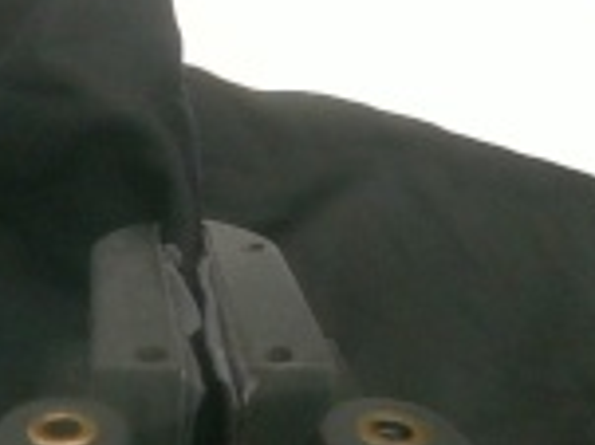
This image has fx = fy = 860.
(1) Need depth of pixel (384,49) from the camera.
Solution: 32.6 centimetres
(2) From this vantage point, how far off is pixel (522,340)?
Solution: 25.6 centimetres
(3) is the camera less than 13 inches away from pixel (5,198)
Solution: yes
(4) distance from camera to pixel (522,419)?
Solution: 23.8 centimetres
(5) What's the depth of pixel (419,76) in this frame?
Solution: 32.9 centimetres
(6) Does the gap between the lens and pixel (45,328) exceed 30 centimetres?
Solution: no
